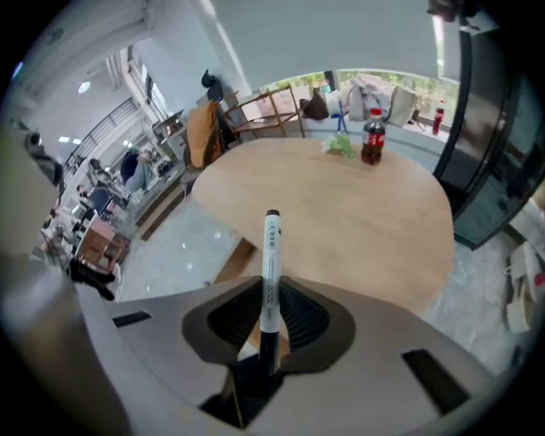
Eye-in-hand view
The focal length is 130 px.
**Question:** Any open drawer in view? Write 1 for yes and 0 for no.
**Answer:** 0

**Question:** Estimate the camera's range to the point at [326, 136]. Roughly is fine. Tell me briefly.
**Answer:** From the lens, the point at [326, 136] is about 959 mm away.

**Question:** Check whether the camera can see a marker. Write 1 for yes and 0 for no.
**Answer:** 1

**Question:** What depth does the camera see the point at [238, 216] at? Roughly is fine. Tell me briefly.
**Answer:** In camera coordinates, the point at [238, 216] has a depth of 355 mm.

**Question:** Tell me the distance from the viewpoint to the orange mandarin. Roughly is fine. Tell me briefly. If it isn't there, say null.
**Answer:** null

